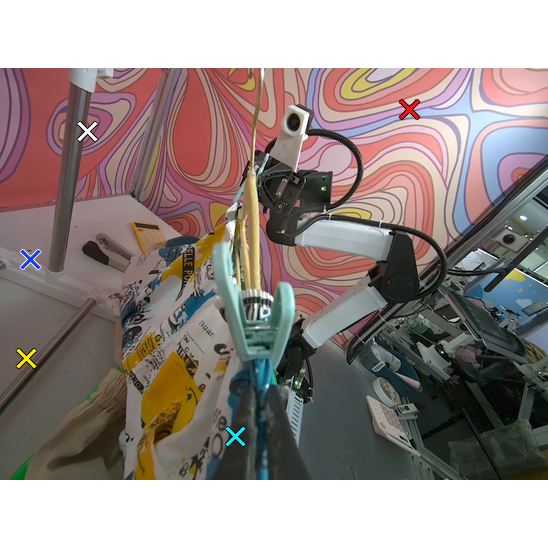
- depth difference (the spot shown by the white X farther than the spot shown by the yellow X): 259 mm
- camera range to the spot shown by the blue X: 451 mm
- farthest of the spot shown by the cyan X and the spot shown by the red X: The spot shown by the red X
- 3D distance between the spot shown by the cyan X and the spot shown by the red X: 803 mm
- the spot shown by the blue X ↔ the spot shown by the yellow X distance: 229 mm
